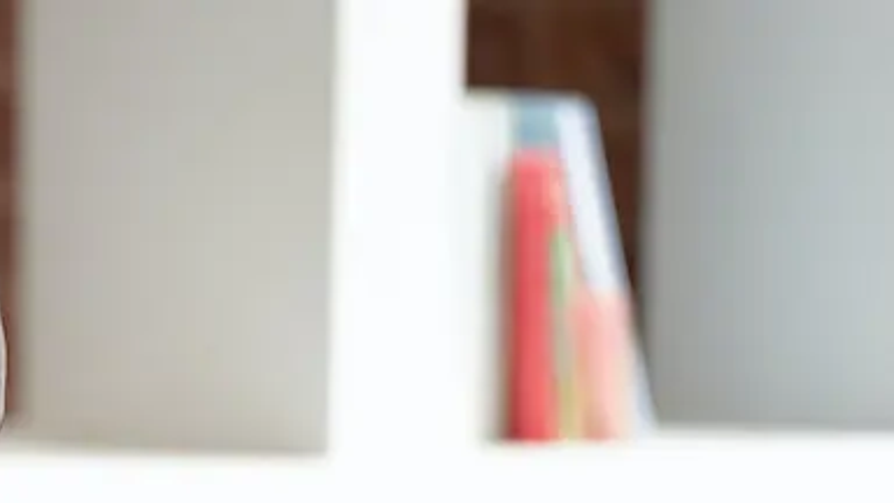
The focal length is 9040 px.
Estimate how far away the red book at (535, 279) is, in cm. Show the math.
Opposite edges: (533, 150), (531, 441)
Actual size ≈ 16.2 cm
Size in pixels = √((533 - 531)² + (441 - 150)²) = 291 px
Depth = focal length × actual size / size in pixels = 9040 × 16.2 / 291 = 503.3 cm
